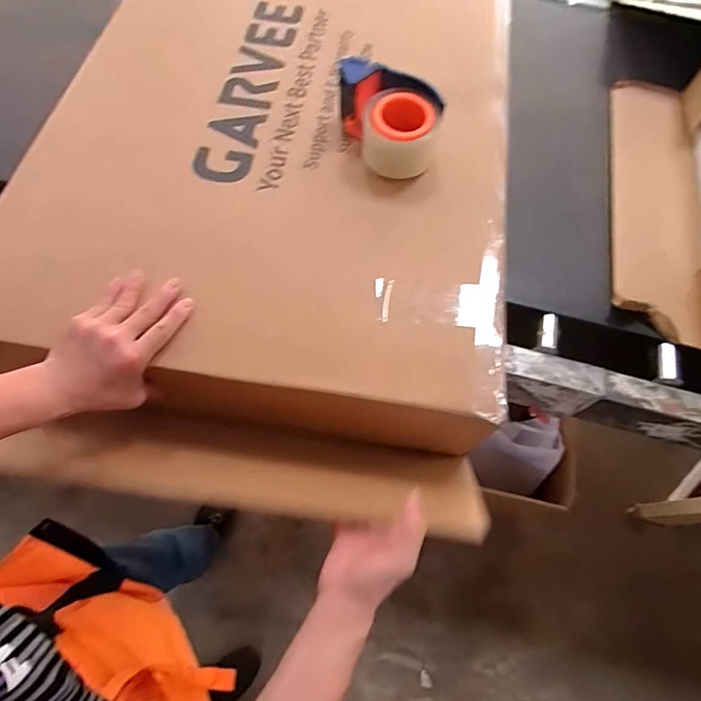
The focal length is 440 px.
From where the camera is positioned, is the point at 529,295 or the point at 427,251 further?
the point at 529,295

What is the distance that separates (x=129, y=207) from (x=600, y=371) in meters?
0.692

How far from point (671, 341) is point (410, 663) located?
3.425 feet

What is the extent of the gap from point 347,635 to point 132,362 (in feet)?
1.049

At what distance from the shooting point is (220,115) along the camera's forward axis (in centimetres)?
59.3

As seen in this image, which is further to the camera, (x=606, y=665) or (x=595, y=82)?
(x=606, y=665)

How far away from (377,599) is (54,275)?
487mm

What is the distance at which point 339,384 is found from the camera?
45.2cm

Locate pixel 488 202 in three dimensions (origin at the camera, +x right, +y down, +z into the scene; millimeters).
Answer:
(168, -182, 539)

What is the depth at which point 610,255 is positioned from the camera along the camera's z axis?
0.734 metres

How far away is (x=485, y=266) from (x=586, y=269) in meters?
0.315

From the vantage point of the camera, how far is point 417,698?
1.149 meters

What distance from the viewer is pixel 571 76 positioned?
33.74 inches

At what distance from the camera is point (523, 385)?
67.3 cm

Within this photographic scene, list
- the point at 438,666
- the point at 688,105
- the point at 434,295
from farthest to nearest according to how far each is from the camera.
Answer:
the point at 438,666, the point at 688,105, the point at 434,295

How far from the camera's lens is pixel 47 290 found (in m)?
0.491

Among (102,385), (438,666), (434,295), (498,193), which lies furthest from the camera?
(438,666)

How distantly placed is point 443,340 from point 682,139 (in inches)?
29.28

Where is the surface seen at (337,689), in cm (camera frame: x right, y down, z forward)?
(-1.0, 27.4, 35.5)

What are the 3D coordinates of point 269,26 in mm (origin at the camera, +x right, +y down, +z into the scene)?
(-122, -489, 664)

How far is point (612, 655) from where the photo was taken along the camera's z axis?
1.225m

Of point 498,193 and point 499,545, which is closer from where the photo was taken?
point 498,193

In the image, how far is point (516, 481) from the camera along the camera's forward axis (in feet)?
3.831
